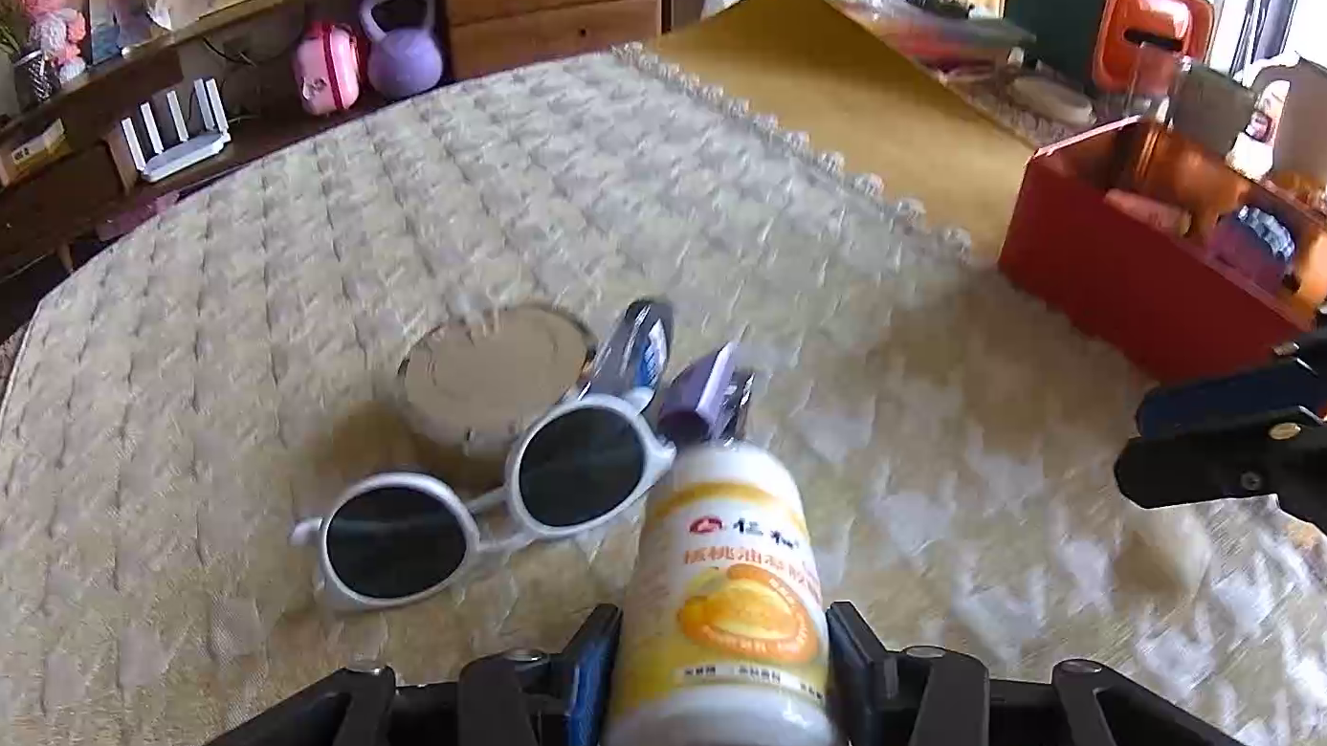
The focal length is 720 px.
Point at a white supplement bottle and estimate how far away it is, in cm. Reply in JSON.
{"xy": [718, 729], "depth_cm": 10.2}
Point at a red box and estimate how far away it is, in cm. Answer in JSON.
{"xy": [1142, 288], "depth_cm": 27.3}
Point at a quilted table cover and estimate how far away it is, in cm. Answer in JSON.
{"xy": [196, 392], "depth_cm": 26.5}
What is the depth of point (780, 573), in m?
0.130
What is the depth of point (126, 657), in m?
0.177
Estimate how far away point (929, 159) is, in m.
0.427
